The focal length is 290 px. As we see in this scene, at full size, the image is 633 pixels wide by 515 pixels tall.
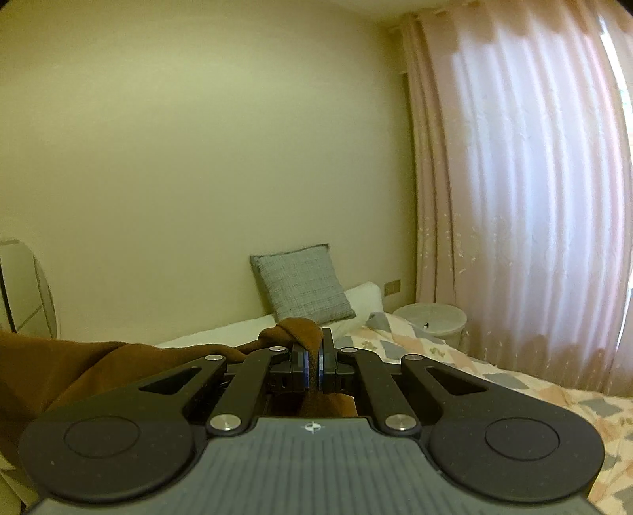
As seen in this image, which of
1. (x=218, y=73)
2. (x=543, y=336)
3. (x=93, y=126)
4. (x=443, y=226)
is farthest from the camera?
(x=443, y=226)

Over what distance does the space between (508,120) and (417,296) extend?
4.413 feet

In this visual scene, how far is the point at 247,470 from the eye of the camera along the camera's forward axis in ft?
0.139

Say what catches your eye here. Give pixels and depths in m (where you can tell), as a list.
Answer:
- white round bin (431, 321): 1.638 m
- brown garment (79, 365)
- grey cushion (303, 289): 1.301 m
- checked quilt (556, 396)

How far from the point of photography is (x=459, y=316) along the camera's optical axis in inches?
64.94

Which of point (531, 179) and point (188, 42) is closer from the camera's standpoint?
point (188, 42)

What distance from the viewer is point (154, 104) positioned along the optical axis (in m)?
0.954

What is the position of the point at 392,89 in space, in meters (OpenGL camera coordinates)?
(0.513, 1.233, -1.702)

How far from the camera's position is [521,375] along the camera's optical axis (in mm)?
950

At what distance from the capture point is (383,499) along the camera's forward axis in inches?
1.41

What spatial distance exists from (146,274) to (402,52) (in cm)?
220.3

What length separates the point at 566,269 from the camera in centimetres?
114.5

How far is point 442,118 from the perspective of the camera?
156.5cm

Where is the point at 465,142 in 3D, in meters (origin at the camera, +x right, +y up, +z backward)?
(0.882, 0.761, -1.480)

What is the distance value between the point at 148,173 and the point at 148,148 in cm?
10.7

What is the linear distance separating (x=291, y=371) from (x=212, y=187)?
1.224m

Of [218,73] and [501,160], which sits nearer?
[218,73]

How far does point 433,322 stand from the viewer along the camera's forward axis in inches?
63.80
